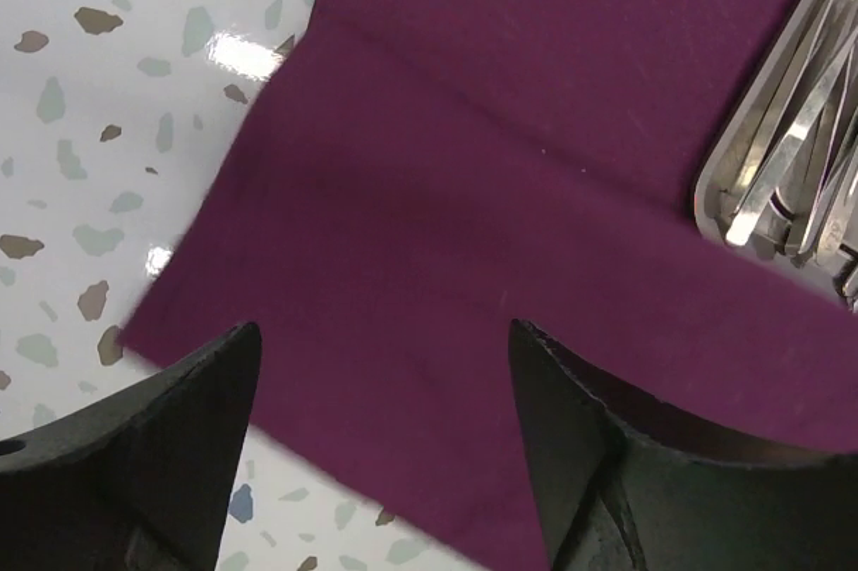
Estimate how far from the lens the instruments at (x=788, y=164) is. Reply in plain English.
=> 0.265 m, roughly.
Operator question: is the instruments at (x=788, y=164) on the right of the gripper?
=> Yes.
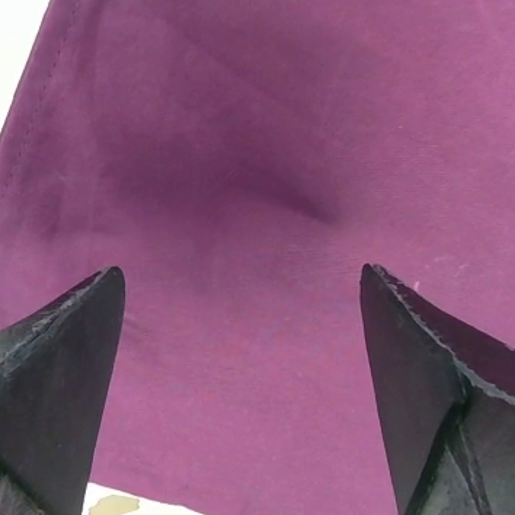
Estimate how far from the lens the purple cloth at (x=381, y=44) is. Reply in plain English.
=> 0.144 m, roughly.
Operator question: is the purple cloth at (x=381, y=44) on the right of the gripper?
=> Yes.
